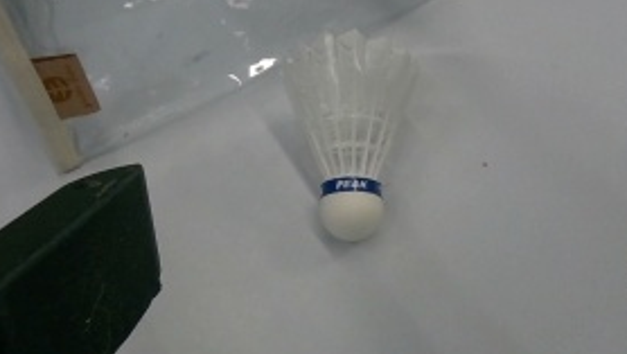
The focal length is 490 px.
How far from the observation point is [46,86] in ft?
0.738

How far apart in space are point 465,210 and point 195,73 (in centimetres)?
16.8

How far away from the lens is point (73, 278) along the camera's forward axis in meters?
0.070

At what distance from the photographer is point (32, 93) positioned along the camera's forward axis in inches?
8.69

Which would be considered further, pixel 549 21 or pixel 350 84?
pixel 549 21

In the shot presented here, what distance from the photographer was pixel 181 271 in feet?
0.700

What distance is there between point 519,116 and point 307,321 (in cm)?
14.3

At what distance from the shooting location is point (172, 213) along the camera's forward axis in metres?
0.232

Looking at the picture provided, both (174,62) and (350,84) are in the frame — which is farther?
(174,62)

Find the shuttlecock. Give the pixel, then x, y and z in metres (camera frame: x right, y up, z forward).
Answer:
(352, 145), at (0.016, 0.013, 0.198)

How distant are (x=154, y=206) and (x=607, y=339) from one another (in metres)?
0.199

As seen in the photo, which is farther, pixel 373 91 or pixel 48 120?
pixel 48 120

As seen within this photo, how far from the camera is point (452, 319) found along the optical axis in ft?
0.605

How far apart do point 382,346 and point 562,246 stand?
86 mm

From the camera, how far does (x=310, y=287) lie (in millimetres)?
201

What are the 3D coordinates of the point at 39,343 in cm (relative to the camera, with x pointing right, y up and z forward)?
(-3.4, -2.1, 6.4)

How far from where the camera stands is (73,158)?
249mm

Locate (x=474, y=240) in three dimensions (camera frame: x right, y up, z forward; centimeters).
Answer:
(6.9, -2.7, 20.2)
